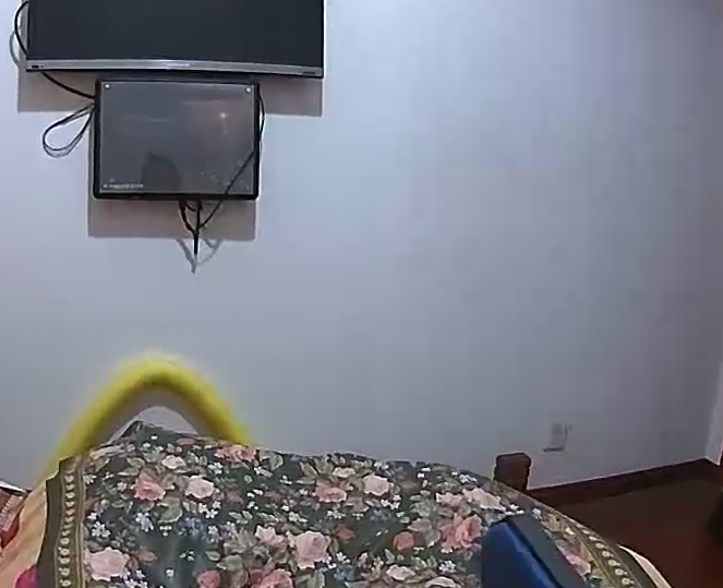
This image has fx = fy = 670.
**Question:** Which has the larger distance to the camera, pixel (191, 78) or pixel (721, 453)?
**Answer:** pixel (721, 453)

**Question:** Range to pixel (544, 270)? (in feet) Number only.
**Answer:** 6.6

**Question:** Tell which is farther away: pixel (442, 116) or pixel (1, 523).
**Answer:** pixel (442, 116)

